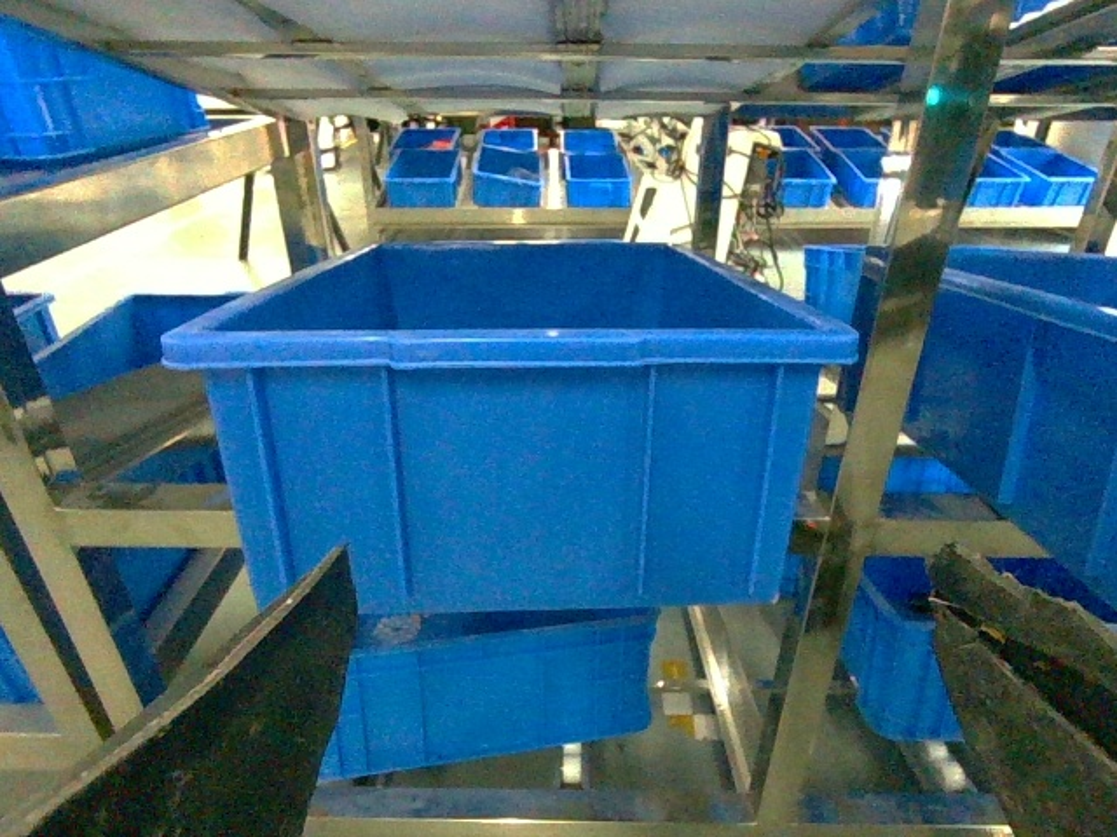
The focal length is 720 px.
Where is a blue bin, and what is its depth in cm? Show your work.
Location: (505, 438)
Endpoints: (219, 435), (809, 418)
Span in the image = sqrt((809 - 219)**2 + (435 - 418)**2) = 590 px
True span ~ 30.6 cm
Distance = focal length * true span / span in the image = 720 * 30.6 / 590 = 37.3 cm
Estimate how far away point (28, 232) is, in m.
0.594
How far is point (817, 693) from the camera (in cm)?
66.1
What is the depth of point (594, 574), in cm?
40.7
